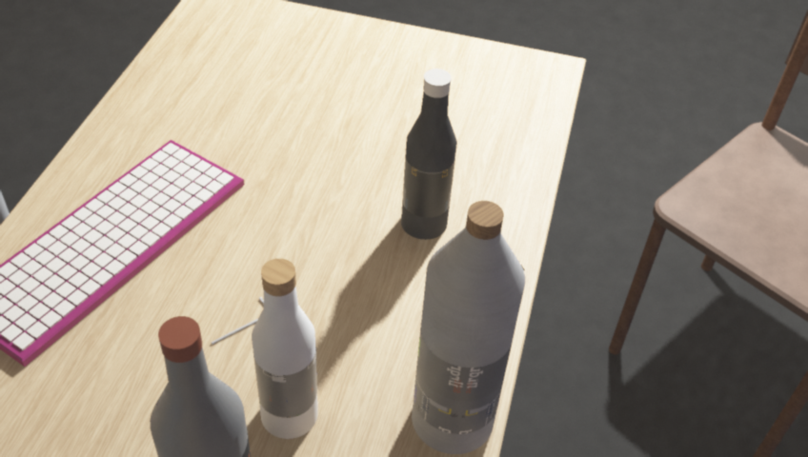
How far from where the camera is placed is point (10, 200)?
7.677 feet

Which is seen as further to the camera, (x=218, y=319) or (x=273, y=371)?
(x=218, y=319)

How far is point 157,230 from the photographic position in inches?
44.04

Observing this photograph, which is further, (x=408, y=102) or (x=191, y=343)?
(x=408, y=102)

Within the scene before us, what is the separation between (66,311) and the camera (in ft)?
3.371

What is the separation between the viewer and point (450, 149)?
105.8cm

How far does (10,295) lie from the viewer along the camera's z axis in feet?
3.410

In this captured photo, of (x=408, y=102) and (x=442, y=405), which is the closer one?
(x=442, y=405)

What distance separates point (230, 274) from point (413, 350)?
0.242 meters

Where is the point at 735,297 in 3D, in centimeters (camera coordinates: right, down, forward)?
(80.6, 16.8, 223.2)

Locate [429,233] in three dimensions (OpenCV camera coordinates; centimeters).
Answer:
(3.2, 0.7, 114.6)

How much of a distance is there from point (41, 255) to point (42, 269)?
23 millimetres

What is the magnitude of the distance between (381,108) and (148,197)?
36.4 cm

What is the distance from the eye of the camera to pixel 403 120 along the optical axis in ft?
4.304

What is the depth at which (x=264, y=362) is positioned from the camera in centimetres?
85.9

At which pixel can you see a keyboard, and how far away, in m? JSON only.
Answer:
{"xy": [105, 246], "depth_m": 1.098}

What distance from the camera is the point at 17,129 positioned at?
99.56 inches

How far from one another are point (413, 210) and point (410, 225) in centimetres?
2.7
